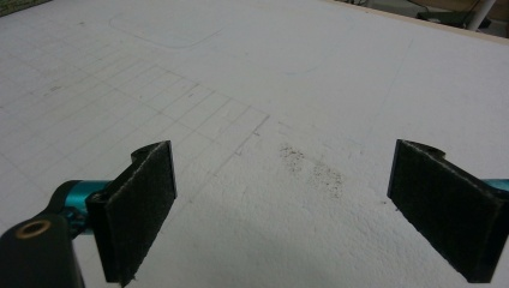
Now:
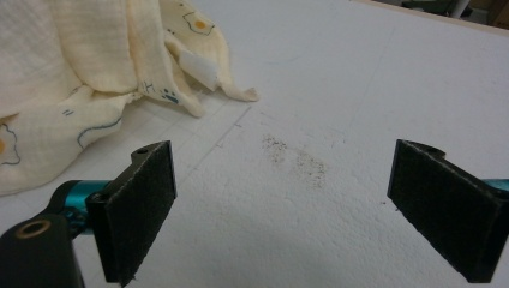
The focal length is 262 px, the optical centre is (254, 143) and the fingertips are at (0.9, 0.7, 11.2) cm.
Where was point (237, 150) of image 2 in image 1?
[255, 158]
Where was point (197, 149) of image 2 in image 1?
[216, 156]
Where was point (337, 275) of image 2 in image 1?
[355, 286]
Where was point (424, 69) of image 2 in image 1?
[442, 81]
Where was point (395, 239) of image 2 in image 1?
[414, 253]
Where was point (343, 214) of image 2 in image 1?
[361, 225]
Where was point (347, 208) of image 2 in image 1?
[364, 219]
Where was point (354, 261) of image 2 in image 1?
[372, 273]
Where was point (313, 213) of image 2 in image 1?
[331, 223]
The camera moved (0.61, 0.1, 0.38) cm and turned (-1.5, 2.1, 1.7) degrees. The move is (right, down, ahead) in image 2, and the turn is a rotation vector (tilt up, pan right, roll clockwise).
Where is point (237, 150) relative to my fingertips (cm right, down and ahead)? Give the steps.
Match in image 1: (255, 158)
Lens distortion: small
With the camera's turn undone = (255, 158) rotated by (1.5, -2.1, -1.7) degrees = (246, 151)
Shift in x = 246 - 237 = 9 px, too small to triangulate
Depth by eye ≈ 18.1 cm
Right of the camera = (x - centre x) · depth / focal length = (237 - 254) · 18.1 / 262 = -1.2 cm
Down from the camera = (y - centre y) · depth / focal length = (150 - 143) · 18.1 / 262 = 0.5 cm
Offset = (right, down, depth) - fingertips = (-1.2, 0.5, 18.1) - (0.9, 0.7, 11.2) = (-2.1, -0.2, 6.9) cm
Would the fingertips close on that exact spot? no
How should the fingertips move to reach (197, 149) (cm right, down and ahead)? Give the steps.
Match in image 1: (216, 156)
Lens distortion: small
With the camera's turn undone = (216, 156) rotated by (1.5, -2.1, -1.7) degrees = (206, 150)
Shift in x = 206 - 197 = 9 px, too small to triangulate
Depth by eye ≈ 18.1 cm
Right of the camera = (x - centre x) · depth / focal length = (197 - 254) · 18.1 / 262 = -3.9 cm
Down from the camera = (y - centre y) · depth / focal length = (149 - 143) · 18.1 / 262 = 0.4 cm
Offset = (right, down, depth) - fingertips = (-3.9, 0.4, 18.1) - (0.9, 0.7, 11.2) = (-4.8, -0.3, 6.9) cm
Would the fingertips close on that exact spot? no
